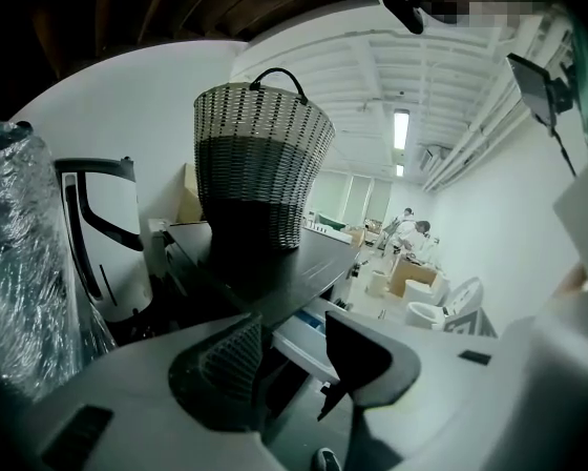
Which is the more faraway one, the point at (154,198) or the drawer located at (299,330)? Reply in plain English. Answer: The point at (154,198) is farther.
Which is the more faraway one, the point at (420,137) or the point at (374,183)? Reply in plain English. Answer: The point at (374,183) is farther.
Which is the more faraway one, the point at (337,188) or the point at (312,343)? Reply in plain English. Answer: The point at (337,188) is farther.
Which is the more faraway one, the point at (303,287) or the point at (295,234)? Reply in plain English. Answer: The point at (295,234) is farther.
